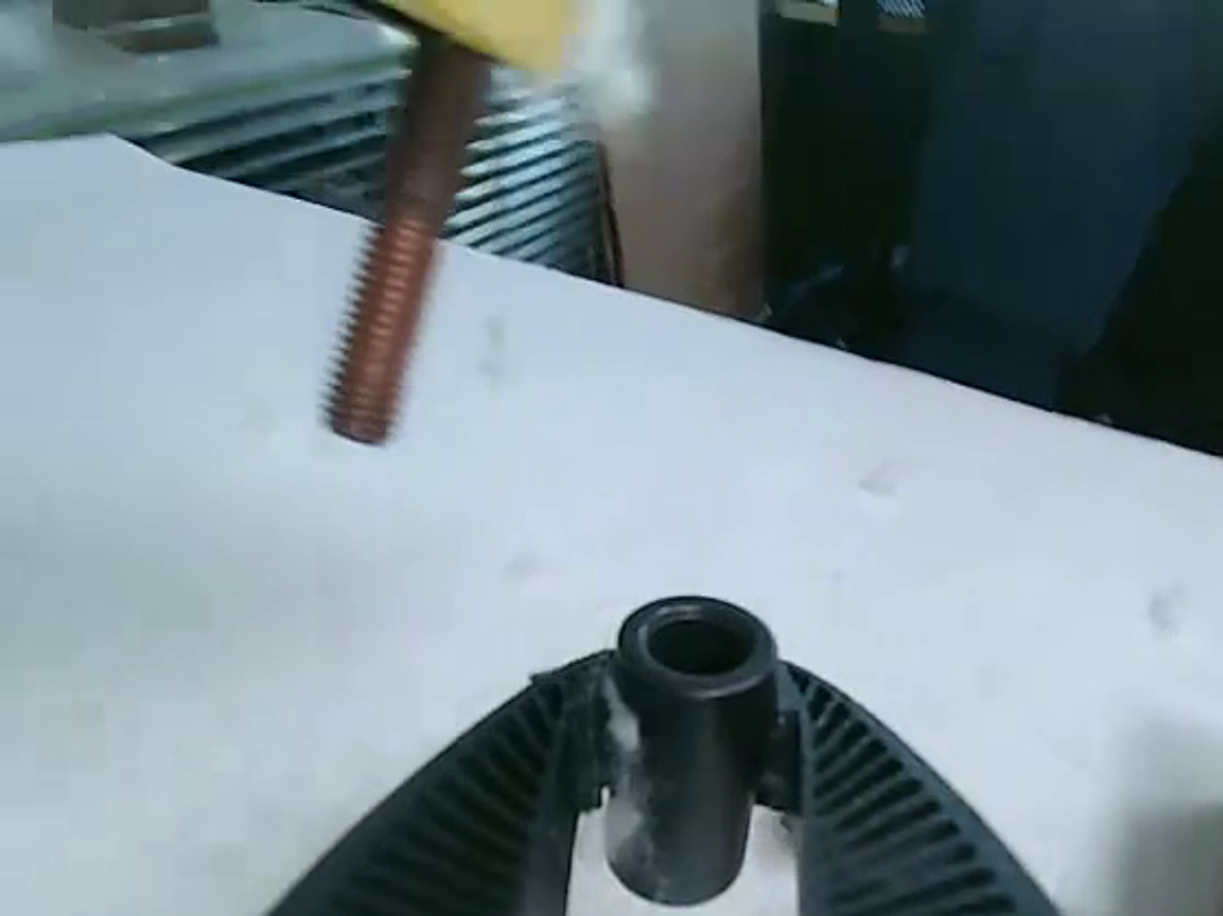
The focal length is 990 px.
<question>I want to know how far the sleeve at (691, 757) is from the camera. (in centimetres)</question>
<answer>11.7 cm</answer>
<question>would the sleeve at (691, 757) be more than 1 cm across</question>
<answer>yes</answer>
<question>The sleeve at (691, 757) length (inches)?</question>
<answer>1.6 in</answer>
